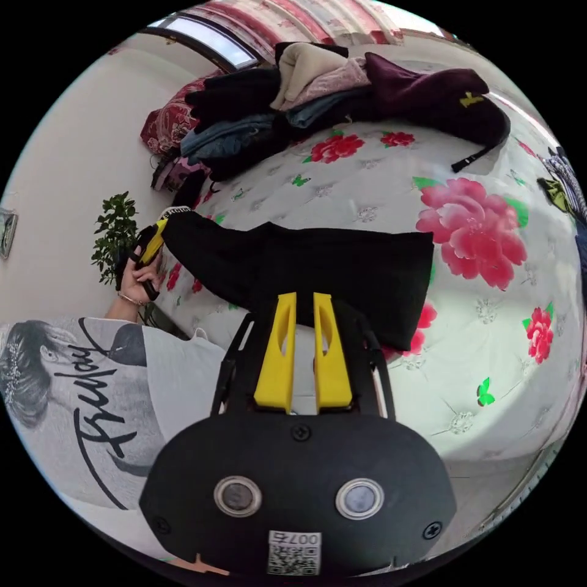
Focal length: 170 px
If I'm looking through this camera, how far away is point (x=200, y=307)?
(A) 10.3 cm
(B) 20.9 cm
(C) 42.5 cm
(D) 5.0 cm

C

If I'm looking through this camera, how far away is point (x=431, y=269)?
(A) 17.8 cm
(B) 39.5 cm
(C) 58.9 cm
(D) 26.5 cm

A

If I'm looking through this camera, how far away is point (x=375, y=203)?
(A) 24.0 cm
(B) 16.2 cm

A

